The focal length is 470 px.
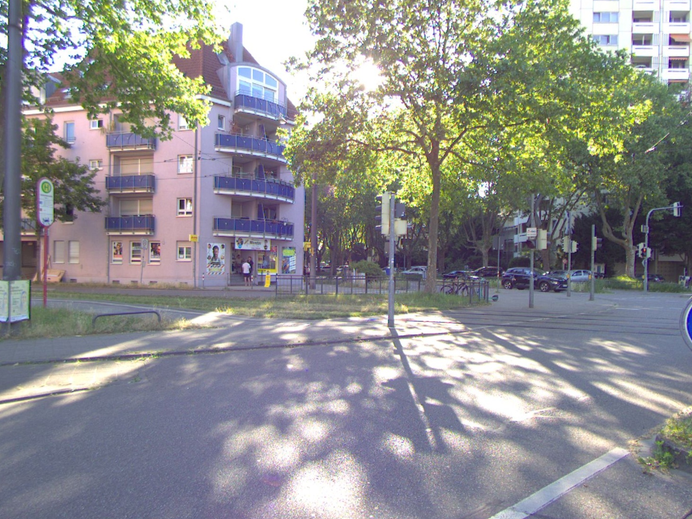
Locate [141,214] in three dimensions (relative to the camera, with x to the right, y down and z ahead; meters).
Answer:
(-13.65, -2.88, 30.43)

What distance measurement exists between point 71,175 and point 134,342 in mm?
28968

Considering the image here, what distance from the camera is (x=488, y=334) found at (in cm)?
1112

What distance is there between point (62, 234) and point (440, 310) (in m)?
29.0

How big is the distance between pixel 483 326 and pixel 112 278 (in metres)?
27.7

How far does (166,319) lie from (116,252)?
22969 mm

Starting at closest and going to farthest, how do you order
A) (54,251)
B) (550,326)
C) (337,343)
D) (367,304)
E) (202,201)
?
(337,343) < (550,326) < (367,304) < (202,201) < (54,251)

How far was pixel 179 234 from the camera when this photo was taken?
1196 inches

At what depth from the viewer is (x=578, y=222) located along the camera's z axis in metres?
56.2

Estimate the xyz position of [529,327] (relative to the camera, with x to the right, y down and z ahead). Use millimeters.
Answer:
(4733, 1695, 12358)

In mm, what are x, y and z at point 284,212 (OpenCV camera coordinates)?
(-4731, -3460, 35463)

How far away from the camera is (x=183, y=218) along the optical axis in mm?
30341

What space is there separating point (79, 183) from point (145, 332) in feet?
73.8

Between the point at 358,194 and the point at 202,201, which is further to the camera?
the point at 358,194

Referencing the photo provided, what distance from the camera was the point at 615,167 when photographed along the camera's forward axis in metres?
36.9

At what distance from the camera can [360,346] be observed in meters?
9.12

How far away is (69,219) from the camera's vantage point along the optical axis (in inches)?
1270

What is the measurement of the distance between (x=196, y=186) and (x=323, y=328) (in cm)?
2208

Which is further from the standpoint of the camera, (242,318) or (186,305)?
(186,305)

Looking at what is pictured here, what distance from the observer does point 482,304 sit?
18971 mm

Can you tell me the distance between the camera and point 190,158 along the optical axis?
30287 mm

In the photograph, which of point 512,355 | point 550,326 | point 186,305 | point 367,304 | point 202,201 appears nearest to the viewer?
point 512,355

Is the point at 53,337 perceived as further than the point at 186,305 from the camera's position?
No
